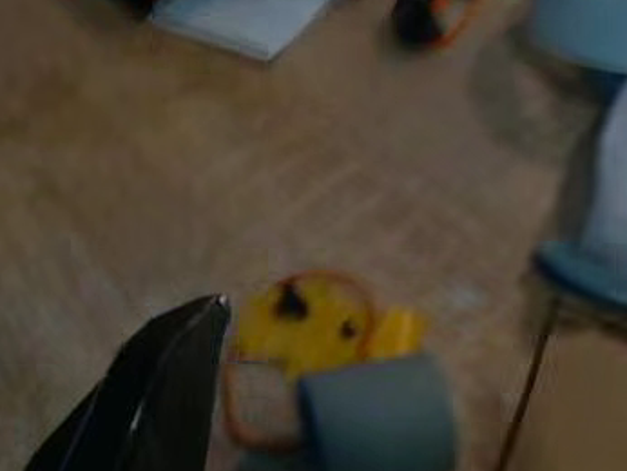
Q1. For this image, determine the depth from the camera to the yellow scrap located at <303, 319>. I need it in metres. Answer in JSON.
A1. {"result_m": 0.196}

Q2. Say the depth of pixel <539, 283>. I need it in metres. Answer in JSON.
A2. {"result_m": 0.202}

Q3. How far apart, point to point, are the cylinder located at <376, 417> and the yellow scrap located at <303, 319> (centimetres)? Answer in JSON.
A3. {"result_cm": 4.8}

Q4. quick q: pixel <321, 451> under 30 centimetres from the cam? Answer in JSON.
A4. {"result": true}

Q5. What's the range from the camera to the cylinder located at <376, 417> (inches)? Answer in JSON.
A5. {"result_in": 6.0}

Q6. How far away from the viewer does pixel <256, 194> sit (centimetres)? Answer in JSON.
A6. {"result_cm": 22.8}

